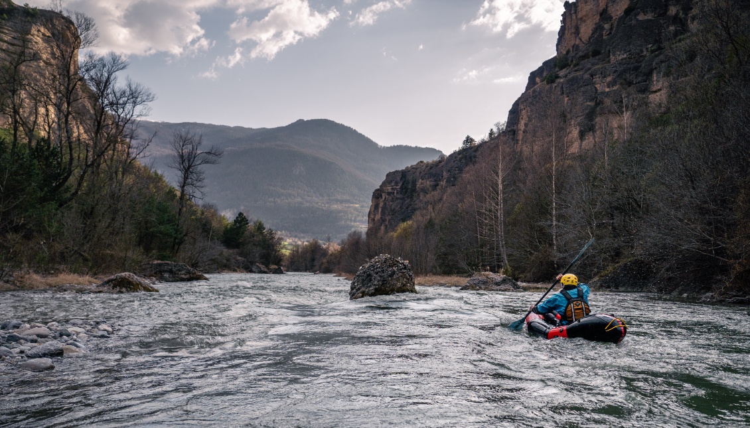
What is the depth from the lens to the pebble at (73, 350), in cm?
590.2
